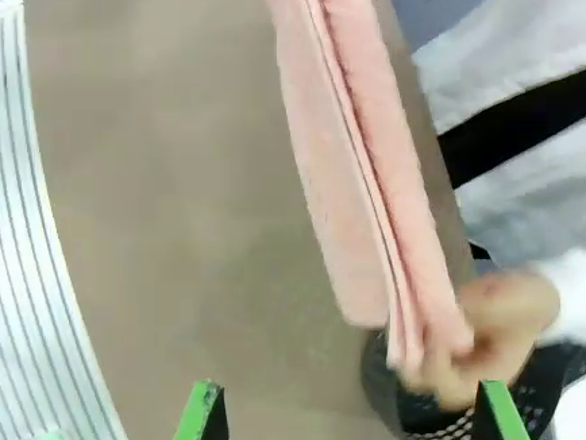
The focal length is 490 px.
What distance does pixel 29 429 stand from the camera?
714mm

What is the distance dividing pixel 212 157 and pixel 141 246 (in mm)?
161

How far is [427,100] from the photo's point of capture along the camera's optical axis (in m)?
0.762

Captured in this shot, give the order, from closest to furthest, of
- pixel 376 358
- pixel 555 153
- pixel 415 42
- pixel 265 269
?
pixel 555 153 < pixel 376 358 < pixel 265 269 < pixel 415 42

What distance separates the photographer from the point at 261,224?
0.692 meters

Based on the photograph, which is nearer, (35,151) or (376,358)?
(376,358)

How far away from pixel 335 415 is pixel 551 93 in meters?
0.536

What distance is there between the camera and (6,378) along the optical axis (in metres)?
0.722

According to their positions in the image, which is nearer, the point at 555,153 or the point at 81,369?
the point at 555,153

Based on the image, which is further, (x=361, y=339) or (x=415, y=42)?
(x=415, y=42)

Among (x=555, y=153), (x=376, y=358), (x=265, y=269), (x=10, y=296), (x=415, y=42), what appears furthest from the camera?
(x=415, y=42)

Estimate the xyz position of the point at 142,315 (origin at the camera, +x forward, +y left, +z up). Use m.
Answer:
(0.650, 0.212, -0.129)

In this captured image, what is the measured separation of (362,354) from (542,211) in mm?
336

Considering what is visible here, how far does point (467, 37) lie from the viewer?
0.685 meters

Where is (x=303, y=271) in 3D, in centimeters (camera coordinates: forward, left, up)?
(69.5, -1.4, -7.4)

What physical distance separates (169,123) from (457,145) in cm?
43.4

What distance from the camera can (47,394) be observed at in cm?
73.2

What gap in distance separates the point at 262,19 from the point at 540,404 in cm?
69.1

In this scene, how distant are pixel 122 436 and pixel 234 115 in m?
0.560

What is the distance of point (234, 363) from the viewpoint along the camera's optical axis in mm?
663

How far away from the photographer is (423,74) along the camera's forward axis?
779 mm

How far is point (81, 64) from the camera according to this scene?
672 mm

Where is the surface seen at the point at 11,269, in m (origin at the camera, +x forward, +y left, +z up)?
(0.750, 0.493, -0.074)
